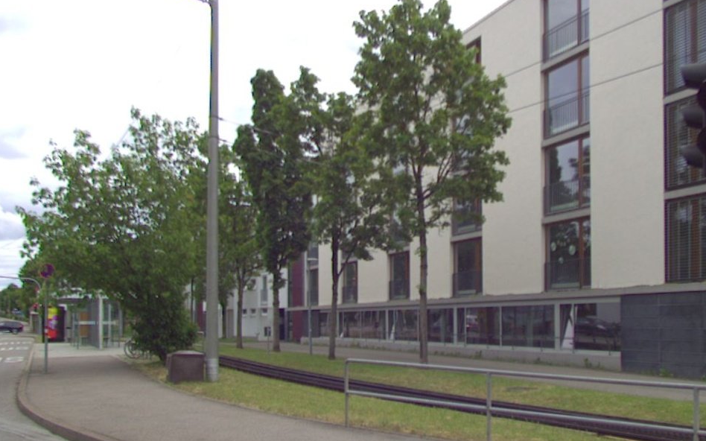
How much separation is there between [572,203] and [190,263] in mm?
15524

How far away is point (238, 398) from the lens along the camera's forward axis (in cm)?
1354

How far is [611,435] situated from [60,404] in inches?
370

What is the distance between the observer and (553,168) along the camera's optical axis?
29.5 meters

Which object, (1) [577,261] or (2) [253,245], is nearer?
(1) [577,261]

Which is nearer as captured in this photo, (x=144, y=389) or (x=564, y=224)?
(x=144, y=389)

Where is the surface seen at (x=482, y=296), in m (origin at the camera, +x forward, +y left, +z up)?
(28.43, -4.96, -2.87)

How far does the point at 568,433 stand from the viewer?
380 inches

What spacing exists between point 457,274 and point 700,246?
42.5 ft

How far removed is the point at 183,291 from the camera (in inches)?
833

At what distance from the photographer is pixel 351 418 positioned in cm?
1082

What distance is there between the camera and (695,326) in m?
18.7

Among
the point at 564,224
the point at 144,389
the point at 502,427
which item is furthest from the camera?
the point at 564,224

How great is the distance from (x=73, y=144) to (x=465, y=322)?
1629cm

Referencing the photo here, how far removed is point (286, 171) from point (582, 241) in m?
12.6

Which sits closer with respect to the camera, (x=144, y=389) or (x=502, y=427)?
(x=502, y=427)

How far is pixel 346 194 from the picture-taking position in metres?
25.8

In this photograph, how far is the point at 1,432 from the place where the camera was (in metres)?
10.7

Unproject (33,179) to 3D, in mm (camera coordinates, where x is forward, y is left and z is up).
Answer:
(20206, 8590, 1026)

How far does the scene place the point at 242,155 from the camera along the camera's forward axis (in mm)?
33596

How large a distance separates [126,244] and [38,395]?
6121 mm

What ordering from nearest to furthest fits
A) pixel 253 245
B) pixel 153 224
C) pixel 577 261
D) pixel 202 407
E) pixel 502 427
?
pixel 502 427 < pixel 202 407 < pixel 153 224 < pixel 577 261 < pixel 253 245

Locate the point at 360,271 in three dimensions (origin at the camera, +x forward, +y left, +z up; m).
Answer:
(41.86, -0.42, -2.82)
